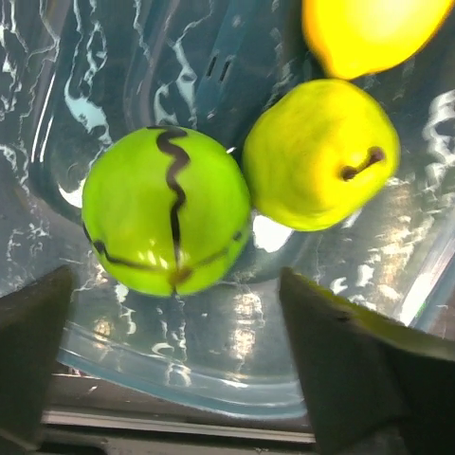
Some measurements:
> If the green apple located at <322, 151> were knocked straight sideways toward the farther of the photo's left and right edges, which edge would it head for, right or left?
Left.
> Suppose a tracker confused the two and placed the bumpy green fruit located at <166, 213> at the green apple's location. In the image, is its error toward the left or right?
Right.
